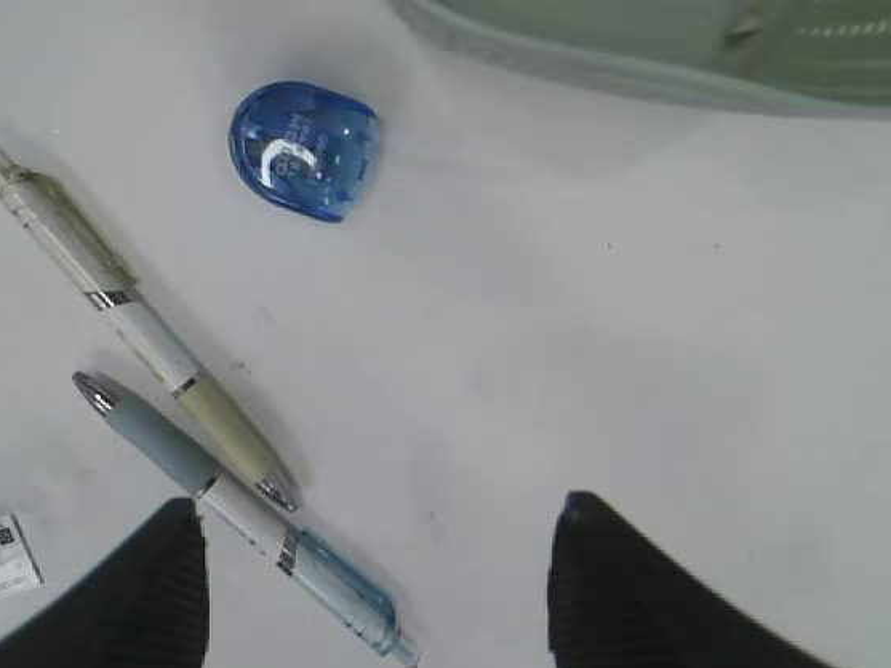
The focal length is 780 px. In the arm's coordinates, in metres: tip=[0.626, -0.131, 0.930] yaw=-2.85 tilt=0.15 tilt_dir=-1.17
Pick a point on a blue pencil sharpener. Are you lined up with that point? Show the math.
Blue pencil sharpener: at (303, 139)
Where the gripper would land: (373, 314)
Offset right in the image ≈ -0.021 m
Offset up in the image ≈ 0.054 m
Image right, in the arm's axes = (cos(yaw), sin(yaw)) = (cos(-2.85), sin(-2.85)) = (-0.958, -0.287)
Image up, in the arm's axes = (-sin(yaw), cos(yaw)) = (0.287, -0.958)
Move = offset right × image right + offset up × image up = -0.021 × (-0.958, -0.287) + 0.054 × (0.287, -0.958) = (0.036, -0.046) m
Target = tip + move = (0.626, -0.131) + (0.036, -0.046) = (0.662, -0.177) m
Length of the move = √(0.036² + (-0.046)²) = 0.058 m
Lined up (within 0.02 m)? 0.058 ≥ 0.02, so no
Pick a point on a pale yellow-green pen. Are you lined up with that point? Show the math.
Pale yellow-green pen: at (32, 195)
Where the gripper would land: (373, 314)
Offset right in the image ≈ -0.104 m
Offset up in the image ≈ 0.037 m
Image right, in the arm's axes = (cos(yaw), sin(yaw)) = (cos(-2.85), sin(-2.85)) = (-0.958, -0.287)
Image up, in the arm's axes = (-sin(yaw), cos(yaw)) = (0.287, -0.958)
Move = offset right × image right + offset up × image up = -0.104 × (-0.958, -0.287) + 0.037 × (0.287, -0.958) = (0.110, -0.006) m
Target = tip + move = (0.626, -0.131) + (0.110, -0.006) = (0.736, -0.137) m
Length of the move = √(0.110² + (-0.006)²) = 0.110 m
Lined up (within 0.02 m)? 0.110 ≥ 0.02, so no
